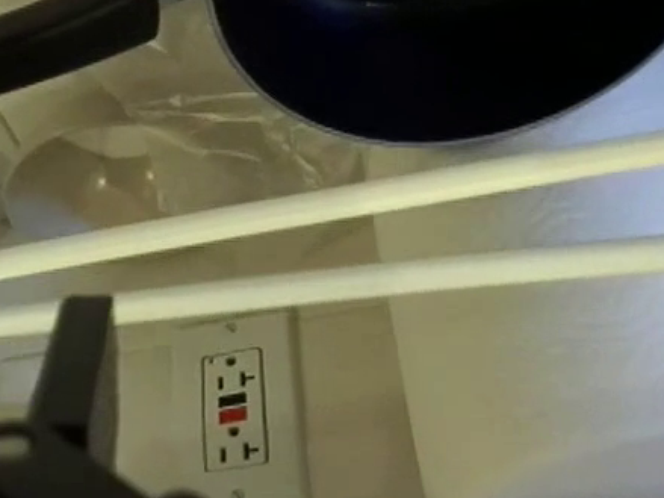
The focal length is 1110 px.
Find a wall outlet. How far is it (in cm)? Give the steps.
Position in the image: (235, 359)
Edges: (177, 421), (299, 409)
Size in the image = sqrt((299 - 177)**2 + (421 - 409)**2) = 123 px
Physical size ~ 6.7 cm
Depth = focal length * physical size / size in the image = 1110 * 6.7 / 123 = 60.5 cm
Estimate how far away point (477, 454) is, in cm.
41.3
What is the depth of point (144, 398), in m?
0.614
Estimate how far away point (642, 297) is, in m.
0.409
